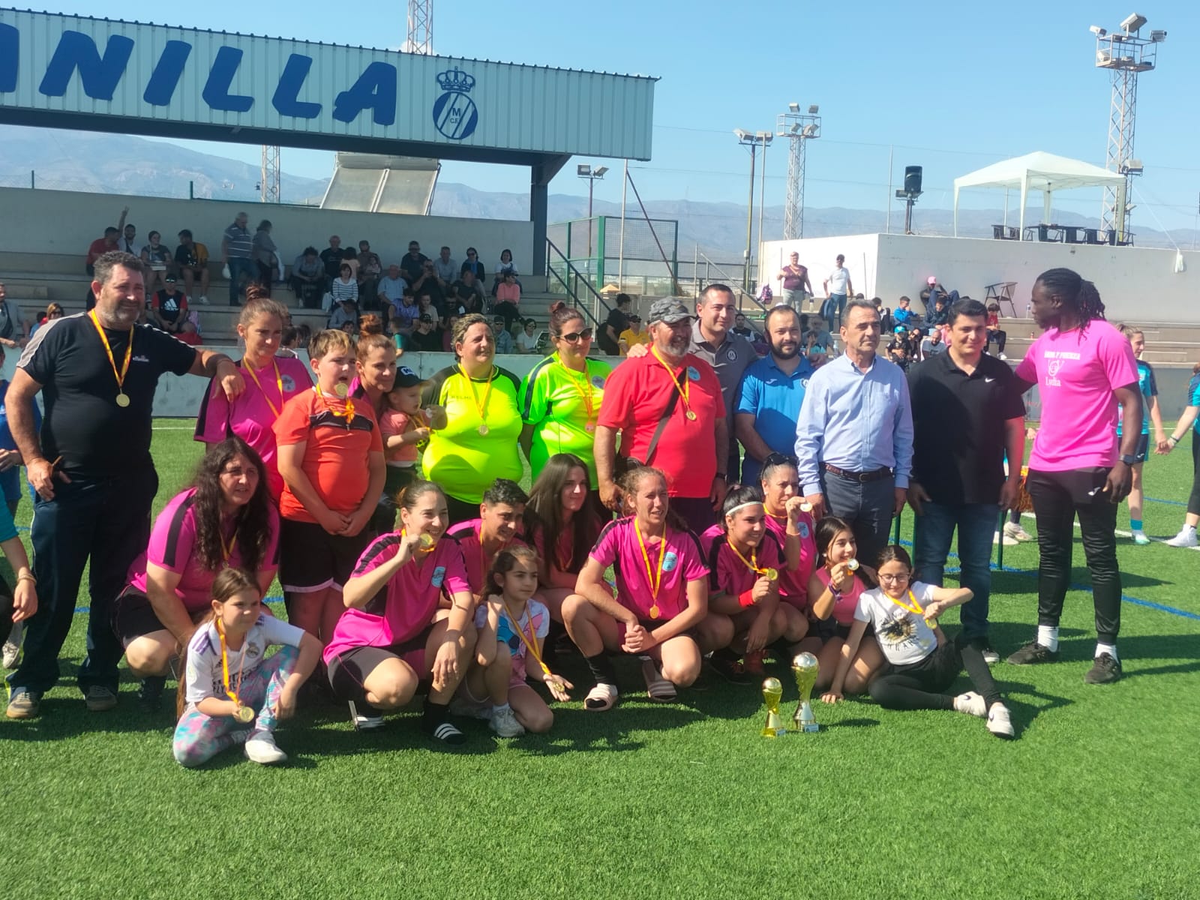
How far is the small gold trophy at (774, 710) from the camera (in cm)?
439.5
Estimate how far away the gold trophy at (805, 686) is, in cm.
446.5
